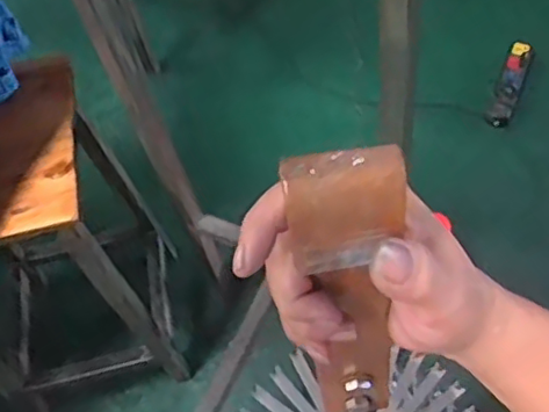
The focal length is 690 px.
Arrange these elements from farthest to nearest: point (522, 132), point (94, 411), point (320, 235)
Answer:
point (522, 132) → point (94, 411) → point (320, 235)

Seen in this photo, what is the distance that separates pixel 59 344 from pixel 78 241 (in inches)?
28.64

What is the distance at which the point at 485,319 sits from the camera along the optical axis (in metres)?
0.281

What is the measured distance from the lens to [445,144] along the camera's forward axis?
1.578 m

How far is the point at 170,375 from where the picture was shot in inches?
54.05

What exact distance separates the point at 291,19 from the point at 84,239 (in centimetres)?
102.5

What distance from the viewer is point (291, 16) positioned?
1.816m

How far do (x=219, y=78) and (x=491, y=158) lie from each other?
755 mm

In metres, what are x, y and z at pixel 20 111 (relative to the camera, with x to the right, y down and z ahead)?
(-0.344, -0.131, 0.991)

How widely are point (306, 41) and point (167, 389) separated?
2.924ft

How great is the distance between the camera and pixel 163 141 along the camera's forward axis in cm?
100.9

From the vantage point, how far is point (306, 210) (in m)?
0.227

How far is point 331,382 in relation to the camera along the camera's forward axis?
388mm

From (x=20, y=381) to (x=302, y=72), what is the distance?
0.941m

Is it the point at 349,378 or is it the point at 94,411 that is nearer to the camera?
the point at 349,378

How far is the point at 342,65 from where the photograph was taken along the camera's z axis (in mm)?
1677

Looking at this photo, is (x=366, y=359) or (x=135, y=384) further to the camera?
(x=135, y=384)

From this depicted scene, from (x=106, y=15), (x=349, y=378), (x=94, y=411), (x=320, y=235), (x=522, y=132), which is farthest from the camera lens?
(x=522, y=132)

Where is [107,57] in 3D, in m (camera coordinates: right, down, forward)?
(-0.200, -0.182, 0.863)

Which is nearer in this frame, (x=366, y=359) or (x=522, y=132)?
(x=366, y=359)

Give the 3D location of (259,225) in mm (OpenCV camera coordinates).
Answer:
(-5, 7, 257)

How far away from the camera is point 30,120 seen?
39.26 inches

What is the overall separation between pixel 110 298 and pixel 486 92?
102.3 cm
